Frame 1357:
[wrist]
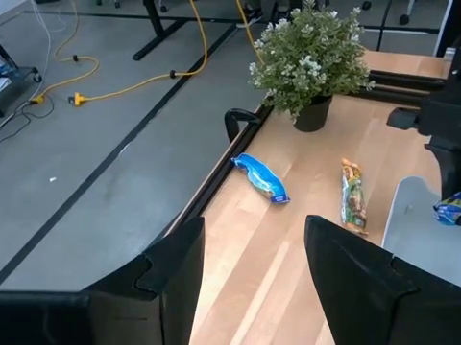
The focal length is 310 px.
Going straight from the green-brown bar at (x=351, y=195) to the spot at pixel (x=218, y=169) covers 0.240 metres.
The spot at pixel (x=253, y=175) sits 0.557 metres from the camera.
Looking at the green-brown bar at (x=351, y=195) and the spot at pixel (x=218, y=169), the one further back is the spot at pixel (x=218, y=169).
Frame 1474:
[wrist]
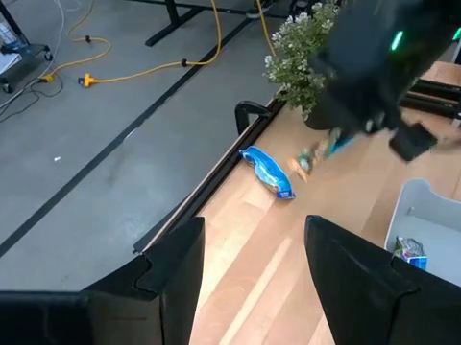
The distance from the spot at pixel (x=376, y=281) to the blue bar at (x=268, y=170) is 0.484 metres.
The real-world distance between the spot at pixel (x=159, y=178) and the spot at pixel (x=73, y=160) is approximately 0.647 metres.
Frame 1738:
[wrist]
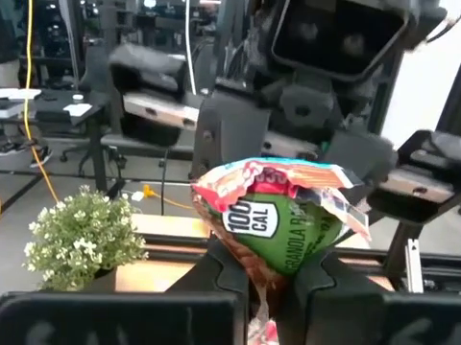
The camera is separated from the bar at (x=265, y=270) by 0.075 metres.
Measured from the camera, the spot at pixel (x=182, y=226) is 0.844 metres away.
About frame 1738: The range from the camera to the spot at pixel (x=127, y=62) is 0.158 metres.
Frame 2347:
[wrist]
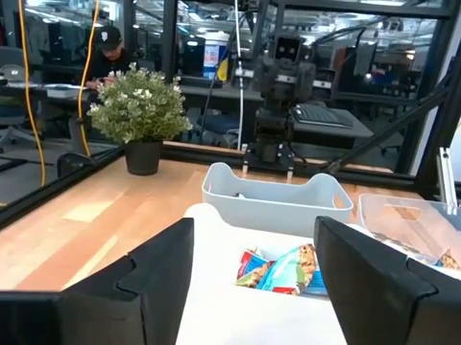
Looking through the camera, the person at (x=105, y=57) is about 2.559 metres away.
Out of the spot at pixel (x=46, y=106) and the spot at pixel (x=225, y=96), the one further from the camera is the spot at pixel (x=46, y=106).
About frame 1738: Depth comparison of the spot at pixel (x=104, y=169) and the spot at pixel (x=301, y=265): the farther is the spot at pixel (x=104, y=169).
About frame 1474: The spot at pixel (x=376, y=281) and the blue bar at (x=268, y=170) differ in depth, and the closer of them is the spot at pixel (x=376, y=281).
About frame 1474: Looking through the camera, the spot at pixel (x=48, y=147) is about 2.088 metres away.
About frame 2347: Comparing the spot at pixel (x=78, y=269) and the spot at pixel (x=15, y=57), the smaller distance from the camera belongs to the spot at pixel (x=78, y=269).
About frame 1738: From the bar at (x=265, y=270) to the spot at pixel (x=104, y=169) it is 2.464 metres.
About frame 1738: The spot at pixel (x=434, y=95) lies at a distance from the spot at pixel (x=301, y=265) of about 3.095 metres.
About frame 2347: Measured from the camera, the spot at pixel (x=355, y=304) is 0.078 metres away.
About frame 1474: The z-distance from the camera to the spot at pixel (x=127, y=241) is 1.507 metres.
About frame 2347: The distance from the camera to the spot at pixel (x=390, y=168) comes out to 0.860 metres.
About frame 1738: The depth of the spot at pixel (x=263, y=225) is 0.073 metres.
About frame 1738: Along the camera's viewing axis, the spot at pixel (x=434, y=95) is 2.603 metres out.
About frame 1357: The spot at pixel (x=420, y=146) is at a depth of 0.565 metres.
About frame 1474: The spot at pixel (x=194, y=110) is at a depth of 2.165 metres.
